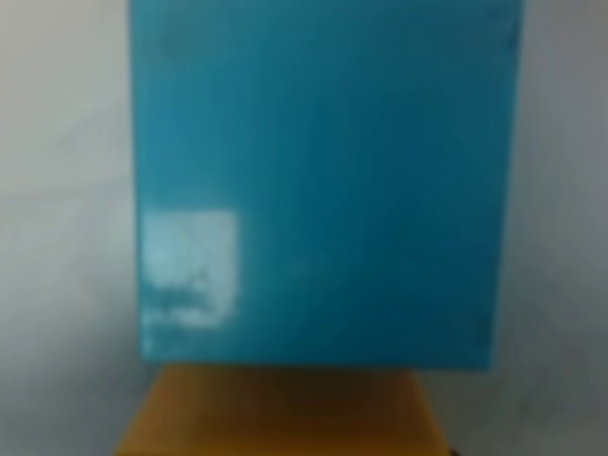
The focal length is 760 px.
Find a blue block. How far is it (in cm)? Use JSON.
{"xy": [323, 140], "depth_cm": 8.3}
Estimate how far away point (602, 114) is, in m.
0.129
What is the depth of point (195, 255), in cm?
8.6
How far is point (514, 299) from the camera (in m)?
0.137
